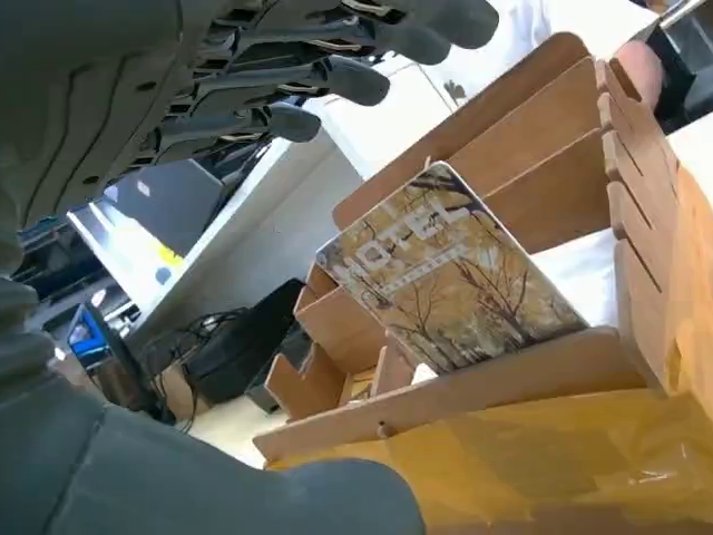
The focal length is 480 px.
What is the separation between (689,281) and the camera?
0.148m

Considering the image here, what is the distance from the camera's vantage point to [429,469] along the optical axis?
0.587 feet

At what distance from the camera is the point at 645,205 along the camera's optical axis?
149mm

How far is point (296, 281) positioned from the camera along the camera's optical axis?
34.51 inches

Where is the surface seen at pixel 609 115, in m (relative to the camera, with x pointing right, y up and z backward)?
(0.088, 0.053, -0.161)

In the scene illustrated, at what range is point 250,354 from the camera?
85.7 centimetres

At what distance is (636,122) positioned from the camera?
0.184m

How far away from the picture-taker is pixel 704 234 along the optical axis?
189 millimetres

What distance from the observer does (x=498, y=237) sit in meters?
0.115

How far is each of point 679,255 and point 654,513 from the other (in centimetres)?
8.0

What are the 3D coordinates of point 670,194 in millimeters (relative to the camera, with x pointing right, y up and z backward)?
(119, 28, -176)

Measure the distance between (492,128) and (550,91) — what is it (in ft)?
0.099

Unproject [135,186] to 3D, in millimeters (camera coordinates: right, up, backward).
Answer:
(-345, 126, -771)

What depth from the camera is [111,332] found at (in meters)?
1.204
